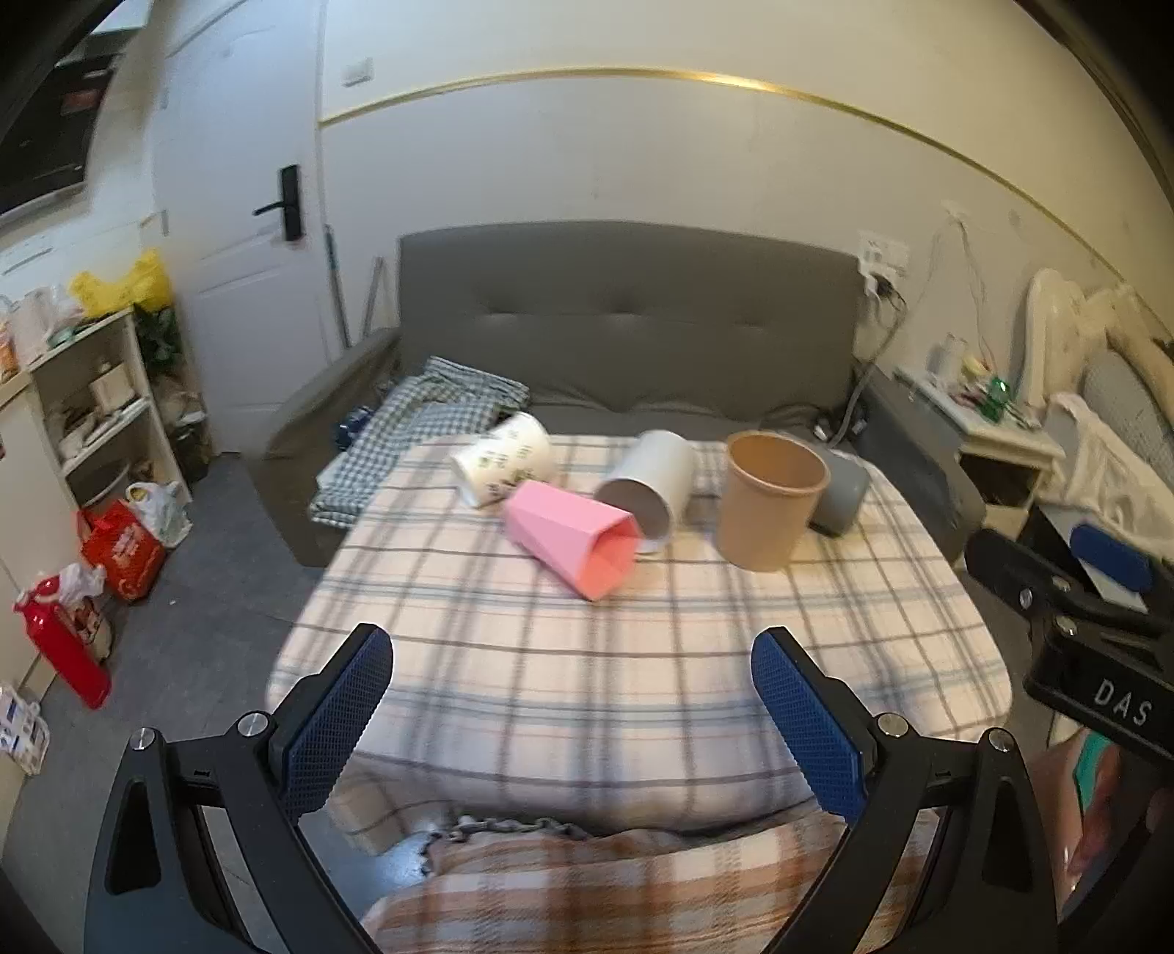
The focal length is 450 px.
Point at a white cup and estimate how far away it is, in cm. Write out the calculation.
Pixel: (511, 455)
Edges: (457, 478), (549, 440)
Size in the image = sqrt((549 - 457)^2 + (478 - 440)^2) = 100 px
True size ≈ 8.9 cm
Depth = focal length * true size / size in the image = 450 * 8.9 / 100 = 40.0 cm
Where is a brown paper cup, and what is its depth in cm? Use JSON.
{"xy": [764, 525], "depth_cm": 31.4}
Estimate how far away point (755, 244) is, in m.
0.837
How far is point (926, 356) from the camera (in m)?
0.970
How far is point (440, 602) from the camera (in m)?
0.318
